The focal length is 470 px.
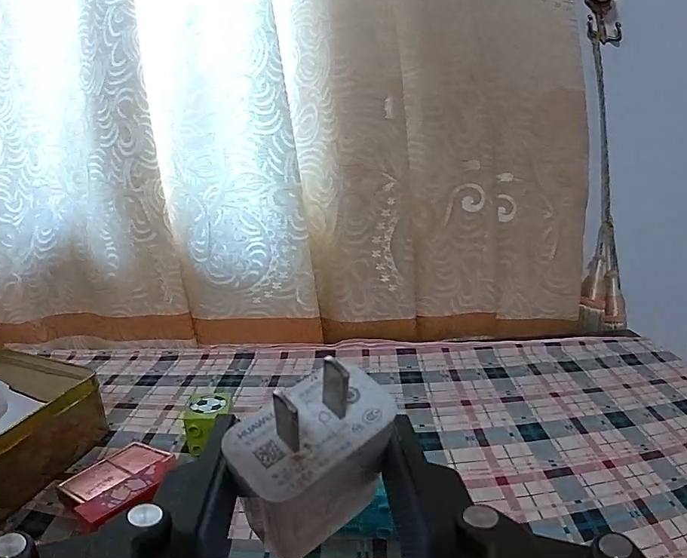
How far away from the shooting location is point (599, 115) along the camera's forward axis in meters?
0.505

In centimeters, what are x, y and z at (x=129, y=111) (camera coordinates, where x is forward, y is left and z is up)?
(41.8, 21.6, 17.6)

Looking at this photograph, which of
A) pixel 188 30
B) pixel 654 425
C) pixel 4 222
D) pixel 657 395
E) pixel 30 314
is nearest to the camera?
pixel 654 425

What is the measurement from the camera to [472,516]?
2.82 inches

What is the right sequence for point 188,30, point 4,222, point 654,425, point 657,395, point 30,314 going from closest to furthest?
point 654,425, point 657,395, point 188,30, point 4,222, point 30,314

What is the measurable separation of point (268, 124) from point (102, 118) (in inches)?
7.05

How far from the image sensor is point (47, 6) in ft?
1.278

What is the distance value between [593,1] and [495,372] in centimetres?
50.6

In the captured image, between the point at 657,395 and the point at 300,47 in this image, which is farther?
the point at 300,47

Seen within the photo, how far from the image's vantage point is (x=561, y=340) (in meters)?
0.488

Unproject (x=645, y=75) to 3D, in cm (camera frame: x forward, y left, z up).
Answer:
(49.9, -42.3, 28.7)

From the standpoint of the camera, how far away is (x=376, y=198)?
1.537 feet

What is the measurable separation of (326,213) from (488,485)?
0.310m

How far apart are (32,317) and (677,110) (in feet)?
3.059

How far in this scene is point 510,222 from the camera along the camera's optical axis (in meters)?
0.476

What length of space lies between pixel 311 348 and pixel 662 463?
35.7 centimetres

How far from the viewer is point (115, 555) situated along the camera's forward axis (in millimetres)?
57

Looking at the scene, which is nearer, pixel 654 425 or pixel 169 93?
pixel 654 425

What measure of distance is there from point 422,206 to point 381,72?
0.469 ft

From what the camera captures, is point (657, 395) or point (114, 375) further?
point (114, 375)

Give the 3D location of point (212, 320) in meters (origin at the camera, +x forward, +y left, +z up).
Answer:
(0.503, 0.146, -0.046)

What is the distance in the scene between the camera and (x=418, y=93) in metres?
0.433

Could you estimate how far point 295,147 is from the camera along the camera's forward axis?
1.497 ft
